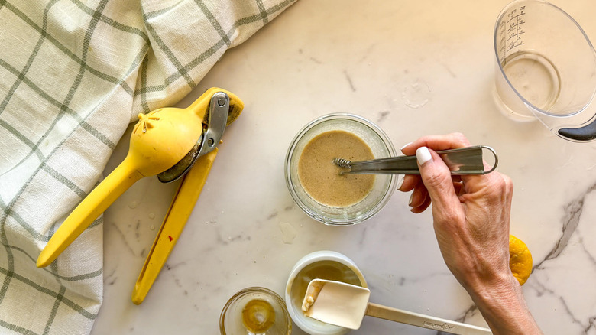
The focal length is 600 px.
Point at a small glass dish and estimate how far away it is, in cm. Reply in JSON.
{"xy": [380, 180], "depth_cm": 53.1}
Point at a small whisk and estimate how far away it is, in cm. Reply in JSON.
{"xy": [411, 165], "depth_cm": 44.2}
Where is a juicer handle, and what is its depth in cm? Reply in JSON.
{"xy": [173, 224], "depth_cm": 54.0}
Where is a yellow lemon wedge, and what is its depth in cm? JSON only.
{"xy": [519, 259], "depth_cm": 53.8}
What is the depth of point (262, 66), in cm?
55.2
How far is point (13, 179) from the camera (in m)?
0.51
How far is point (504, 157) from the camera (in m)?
0.55
